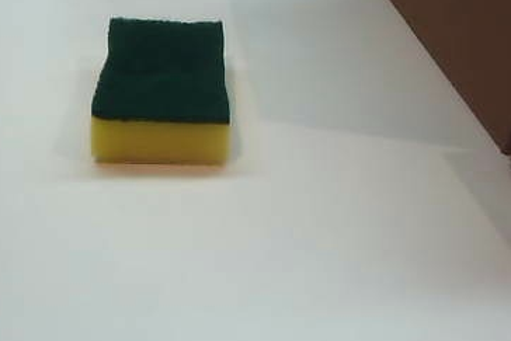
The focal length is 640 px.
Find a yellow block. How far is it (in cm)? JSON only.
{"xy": [117, 141], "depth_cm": 32.2}
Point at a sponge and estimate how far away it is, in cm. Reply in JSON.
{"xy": [160, 110], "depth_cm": 31.8}
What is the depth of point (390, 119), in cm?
36.3
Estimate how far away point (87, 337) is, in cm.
24.5
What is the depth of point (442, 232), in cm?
29.3
